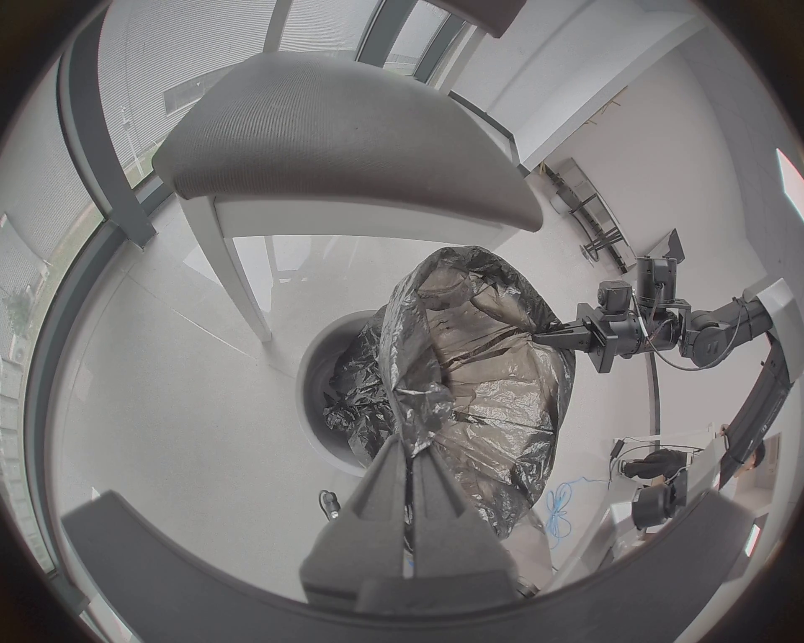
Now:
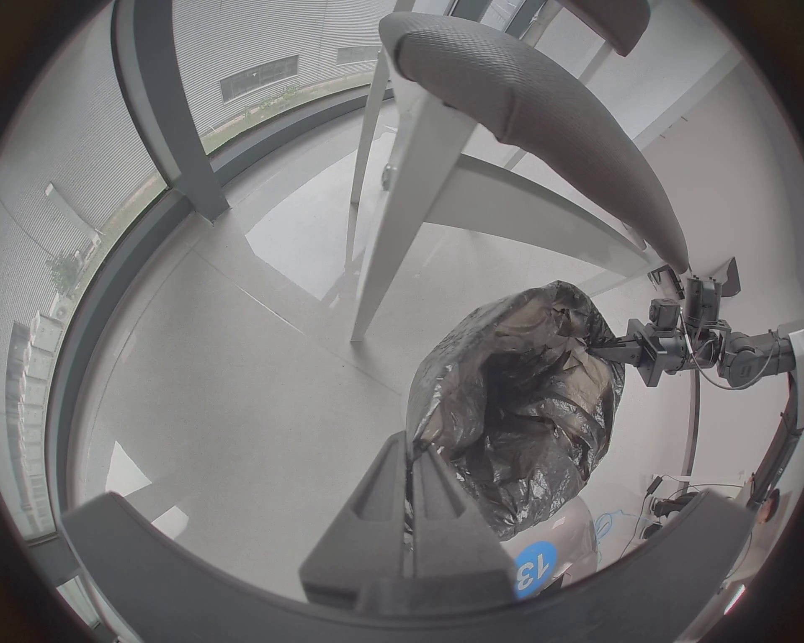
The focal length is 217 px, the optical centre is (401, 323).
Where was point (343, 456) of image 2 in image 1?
[264, 446]
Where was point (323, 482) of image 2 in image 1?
[250, 472]
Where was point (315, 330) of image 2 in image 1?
[230, 335]
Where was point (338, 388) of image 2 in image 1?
[254, 385]
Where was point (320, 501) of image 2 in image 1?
[252, 491]
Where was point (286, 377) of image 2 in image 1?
[209, 379]
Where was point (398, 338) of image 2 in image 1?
[305, 335]
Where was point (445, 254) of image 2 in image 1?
[351, 253]
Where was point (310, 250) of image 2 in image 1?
hidden
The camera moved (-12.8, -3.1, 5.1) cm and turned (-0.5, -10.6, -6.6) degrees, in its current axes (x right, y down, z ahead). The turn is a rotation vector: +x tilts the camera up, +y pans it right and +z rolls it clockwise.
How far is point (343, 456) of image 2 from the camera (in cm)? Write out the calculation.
Same point in image 1: (264, 446)
Lens distortion: too large to triangulate
Estimated depth ≈ 36.8 cm
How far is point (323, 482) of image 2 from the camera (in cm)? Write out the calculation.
Same point in image 1: (250, 472)
Lens distortion: too large to triangulate
Estimated depth ≈ 34.2 cm
